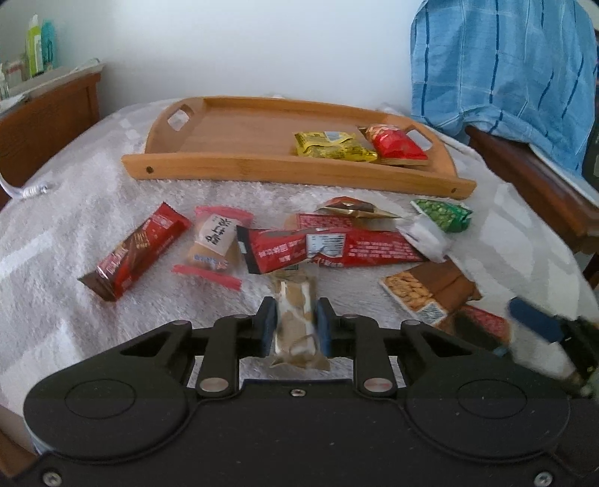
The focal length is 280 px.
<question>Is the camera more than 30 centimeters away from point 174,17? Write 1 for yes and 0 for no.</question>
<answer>1</answer>
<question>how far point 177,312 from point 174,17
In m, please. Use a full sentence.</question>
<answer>The segment joining point 177,312 and point 174,17 has a length of 0.701 meters.</answer>
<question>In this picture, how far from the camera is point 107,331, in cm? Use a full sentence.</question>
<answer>Measured from the camera, point 107,331 is 13.8 centimeters away.</answer>
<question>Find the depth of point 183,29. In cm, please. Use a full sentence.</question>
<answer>Point 183,29 lies at roughly 50.0 centimeters from the camera.</answer>
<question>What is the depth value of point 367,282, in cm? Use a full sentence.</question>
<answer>Point 367,282 has a depth from the camera of 19.2 centimeters.</answer>
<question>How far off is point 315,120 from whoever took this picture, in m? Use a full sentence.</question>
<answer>The range from the camera to point 315,120 is 0.405 meters.</answer>
